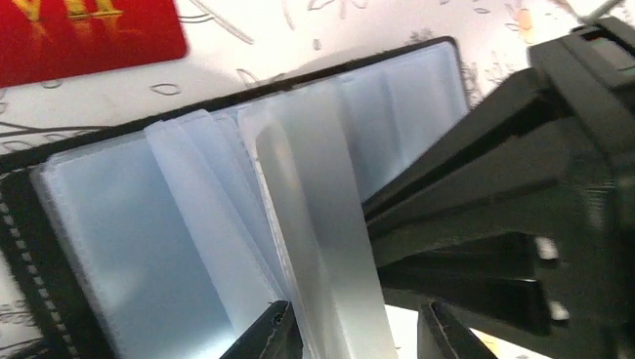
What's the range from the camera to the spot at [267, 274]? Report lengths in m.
0.122m.
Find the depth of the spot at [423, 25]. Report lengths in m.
0.161m.
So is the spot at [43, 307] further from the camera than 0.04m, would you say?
Yes.
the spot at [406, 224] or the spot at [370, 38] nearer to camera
The spot at [406, 224].
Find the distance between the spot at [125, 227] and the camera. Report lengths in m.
0.111m.
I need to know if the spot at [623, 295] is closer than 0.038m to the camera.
No.
